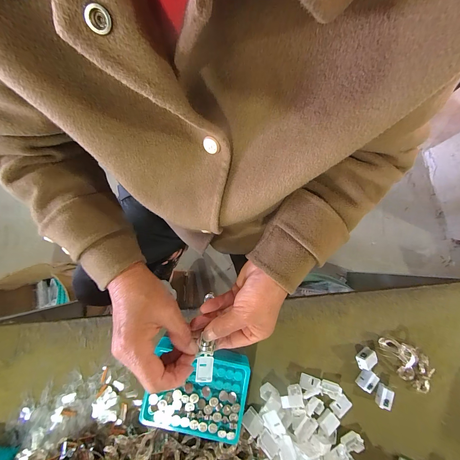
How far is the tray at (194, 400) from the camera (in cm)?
30.8
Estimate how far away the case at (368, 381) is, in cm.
31.3
